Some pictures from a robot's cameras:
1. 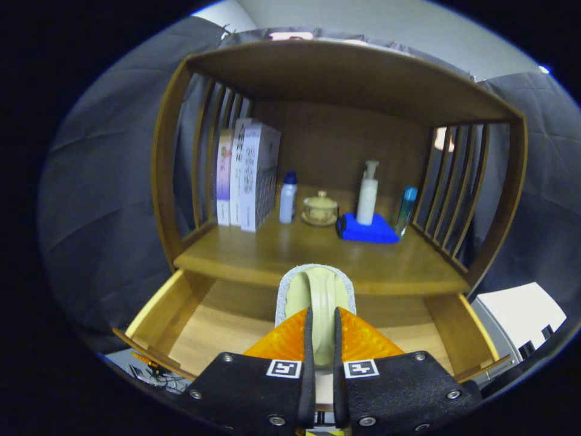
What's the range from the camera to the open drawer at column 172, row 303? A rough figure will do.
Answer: 251mm.
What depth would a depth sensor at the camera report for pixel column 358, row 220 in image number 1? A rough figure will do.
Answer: 480mm.
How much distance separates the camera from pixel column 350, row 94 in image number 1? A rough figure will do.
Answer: 346mm.
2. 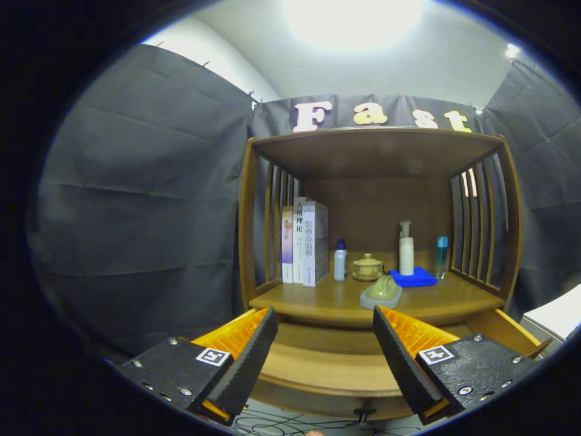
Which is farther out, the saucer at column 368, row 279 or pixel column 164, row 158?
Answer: Pixel column 164, row 158.
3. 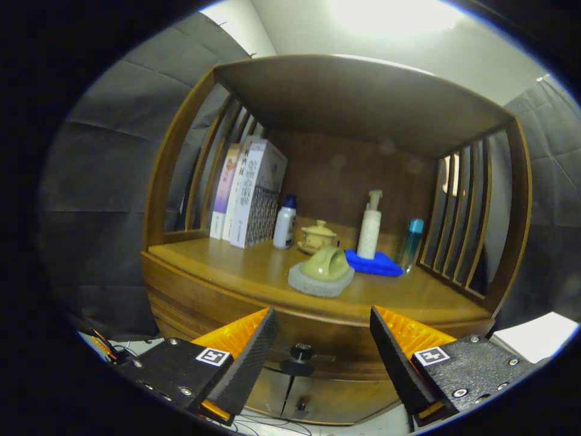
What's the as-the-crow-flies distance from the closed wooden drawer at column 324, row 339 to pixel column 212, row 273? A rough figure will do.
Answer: 169mm.
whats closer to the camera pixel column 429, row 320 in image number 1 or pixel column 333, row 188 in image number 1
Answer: Pixel column 429, row 320 in image number 1.
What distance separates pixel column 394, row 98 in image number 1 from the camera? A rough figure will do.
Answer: 302mm.
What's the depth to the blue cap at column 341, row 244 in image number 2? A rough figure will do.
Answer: 533mm.
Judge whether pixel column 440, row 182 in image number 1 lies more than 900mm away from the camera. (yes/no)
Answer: No.
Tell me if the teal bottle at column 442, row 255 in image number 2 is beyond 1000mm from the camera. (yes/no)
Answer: No.
